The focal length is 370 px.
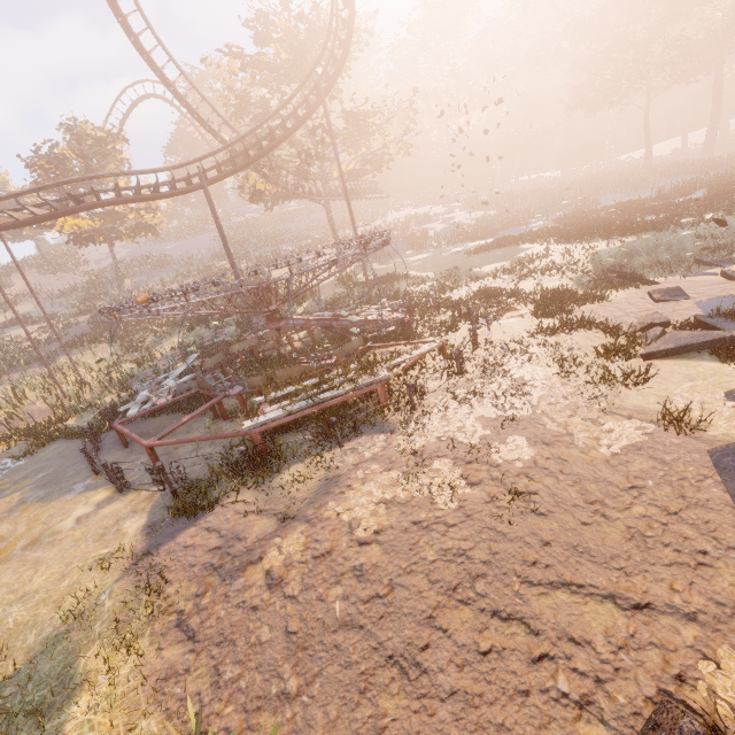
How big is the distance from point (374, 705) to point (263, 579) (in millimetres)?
2223

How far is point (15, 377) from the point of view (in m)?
23.2

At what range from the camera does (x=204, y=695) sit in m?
4.23

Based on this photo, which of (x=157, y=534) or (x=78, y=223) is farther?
(x=78, y=223)

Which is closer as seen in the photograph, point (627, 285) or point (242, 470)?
point (242, 470)

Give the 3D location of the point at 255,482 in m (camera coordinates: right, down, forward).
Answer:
(-2.34, 2.42, 7.70)

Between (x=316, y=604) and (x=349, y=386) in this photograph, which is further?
(x=349, y=386)

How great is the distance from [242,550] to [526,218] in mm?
40070

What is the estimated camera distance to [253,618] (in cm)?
485

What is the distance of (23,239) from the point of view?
49219 mm

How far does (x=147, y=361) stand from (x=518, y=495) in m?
23.3

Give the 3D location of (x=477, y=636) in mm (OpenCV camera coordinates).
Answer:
(1249, 3066, 4184)

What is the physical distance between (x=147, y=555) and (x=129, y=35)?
28775 mm

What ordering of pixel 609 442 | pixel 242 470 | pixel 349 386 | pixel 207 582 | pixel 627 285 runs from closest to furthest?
pixel 207 582
pixel 609 442
pixel 242 470
pixel 349 386
pixel 627 285

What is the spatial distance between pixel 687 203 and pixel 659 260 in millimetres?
9830

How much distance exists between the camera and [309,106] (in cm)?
2039

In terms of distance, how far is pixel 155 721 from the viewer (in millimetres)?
4109

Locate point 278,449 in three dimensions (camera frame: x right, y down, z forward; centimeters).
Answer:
(-196, 181, 810)

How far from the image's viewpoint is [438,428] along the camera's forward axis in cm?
778

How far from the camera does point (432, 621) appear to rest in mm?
4414

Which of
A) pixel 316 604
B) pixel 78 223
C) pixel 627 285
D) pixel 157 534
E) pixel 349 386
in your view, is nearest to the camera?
pixel 316 604

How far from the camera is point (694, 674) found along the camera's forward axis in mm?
3479

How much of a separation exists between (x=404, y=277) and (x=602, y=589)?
864 inches
